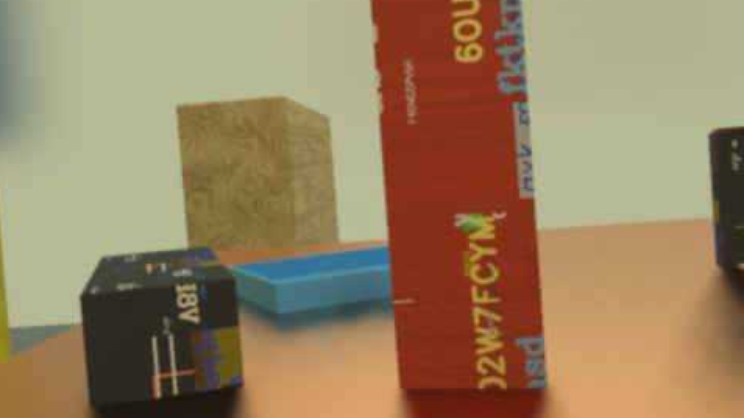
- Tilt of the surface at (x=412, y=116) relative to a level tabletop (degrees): 90
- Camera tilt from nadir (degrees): 86
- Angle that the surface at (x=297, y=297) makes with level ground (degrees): 90
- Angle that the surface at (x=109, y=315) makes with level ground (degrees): 90
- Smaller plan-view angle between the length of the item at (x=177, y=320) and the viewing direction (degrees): 16
